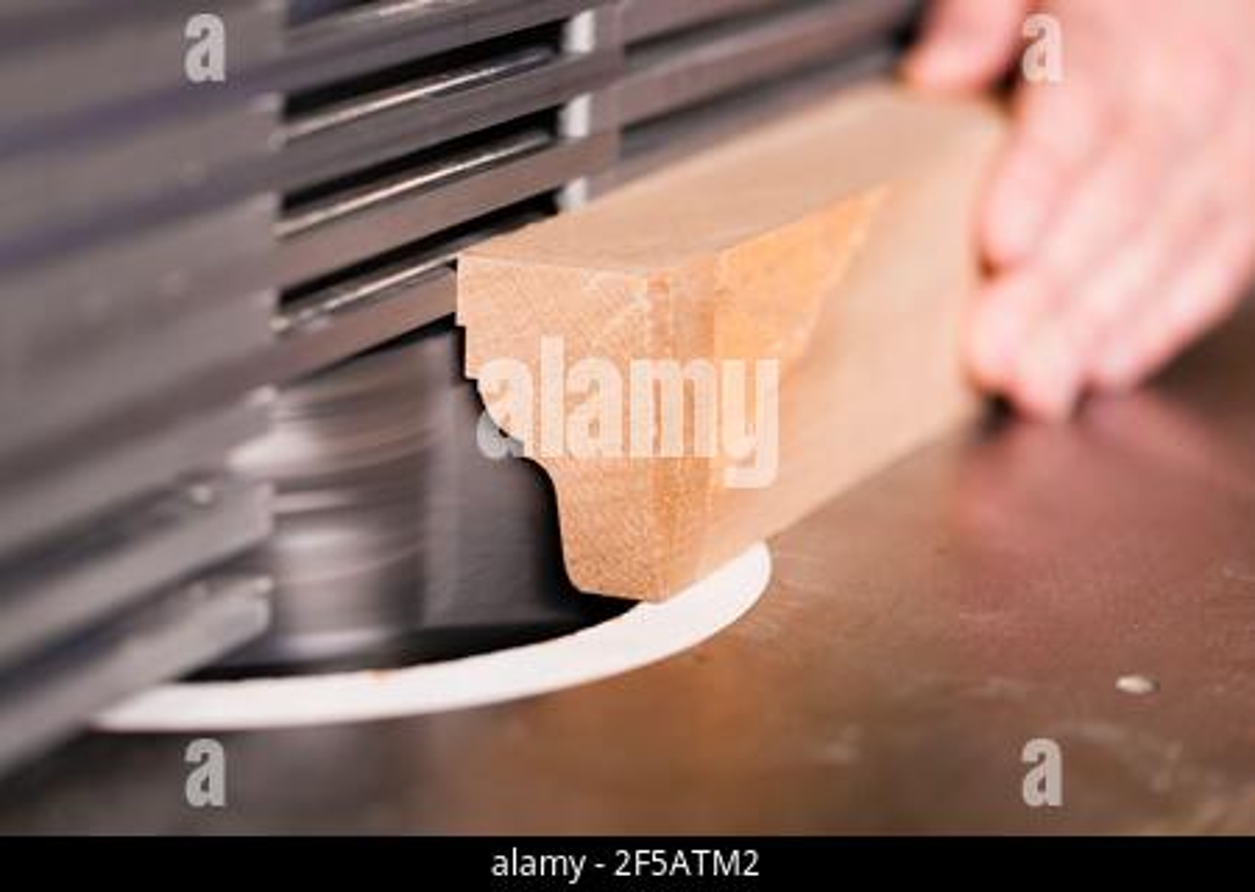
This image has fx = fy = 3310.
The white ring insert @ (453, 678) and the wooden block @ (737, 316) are 11 centimetres apart.
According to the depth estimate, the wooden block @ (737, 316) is 74 centimetres from the camera.
